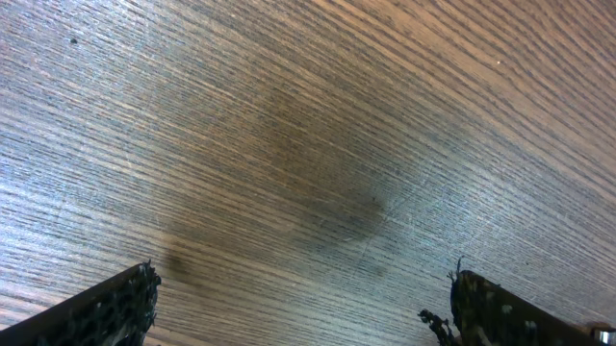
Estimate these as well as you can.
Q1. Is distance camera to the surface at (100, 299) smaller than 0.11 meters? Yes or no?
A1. Yes

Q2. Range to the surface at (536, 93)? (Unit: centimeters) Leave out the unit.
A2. 11.2

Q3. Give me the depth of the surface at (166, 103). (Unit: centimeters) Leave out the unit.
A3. 9.1

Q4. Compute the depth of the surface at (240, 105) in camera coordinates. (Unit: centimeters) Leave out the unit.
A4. 9.5

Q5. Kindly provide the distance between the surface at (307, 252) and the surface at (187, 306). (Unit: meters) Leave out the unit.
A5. 0.047

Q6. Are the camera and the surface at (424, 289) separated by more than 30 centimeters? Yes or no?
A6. No

